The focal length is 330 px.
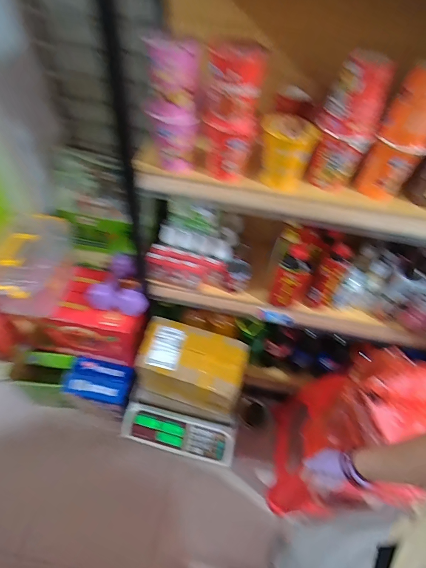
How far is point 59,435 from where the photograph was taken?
1.15 m

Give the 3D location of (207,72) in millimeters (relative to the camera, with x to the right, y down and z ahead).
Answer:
(-9, -348, 541)

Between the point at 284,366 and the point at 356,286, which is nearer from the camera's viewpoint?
the point at 356,286

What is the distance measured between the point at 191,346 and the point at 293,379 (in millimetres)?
583

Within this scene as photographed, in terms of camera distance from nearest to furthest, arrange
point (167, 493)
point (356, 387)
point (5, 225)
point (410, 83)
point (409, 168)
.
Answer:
point (410, 83) < point (409, 168) < point (356, 387) < point (5, 225) < point (167, 493)

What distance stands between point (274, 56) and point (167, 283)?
0.63m

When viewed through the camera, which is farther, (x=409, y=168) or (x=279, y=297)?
(x=279, y=297)

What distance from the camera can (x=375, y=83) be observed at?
0.54 metres

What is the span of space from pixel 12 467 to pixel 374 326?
1.23 metres

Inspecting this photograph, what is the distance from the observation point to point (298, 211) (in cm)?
68.5

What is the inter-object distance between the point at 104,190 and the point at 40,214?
0.21m

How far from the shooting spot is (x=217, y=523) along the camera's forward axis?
3.612 ft

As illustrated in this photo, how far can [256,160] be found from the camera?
2.103ft

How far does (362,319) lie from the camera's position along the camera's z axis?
3.063 feet

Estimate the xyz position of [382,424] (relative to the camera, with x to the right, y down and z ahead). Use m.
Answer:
(0.352, 0.292, 0.683)

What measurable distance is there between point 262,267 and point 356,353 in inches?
21.08

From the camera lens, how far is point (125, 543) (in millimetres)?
1048

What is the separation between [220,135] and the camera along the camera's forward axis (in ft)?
2.05

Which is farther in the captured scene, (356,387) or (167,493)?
(167,493)

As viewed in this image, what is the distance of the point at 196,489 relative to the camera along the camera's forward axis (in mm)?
1146

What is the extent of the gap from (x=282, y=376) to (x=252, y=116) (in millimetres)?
1021

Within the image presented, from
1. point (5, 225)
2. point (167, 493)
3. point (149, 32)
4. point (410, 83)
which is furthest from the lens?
point (167, 493)

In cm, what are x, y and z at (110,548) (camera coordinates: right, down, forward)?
(-32.2, 83.3, 103.8)
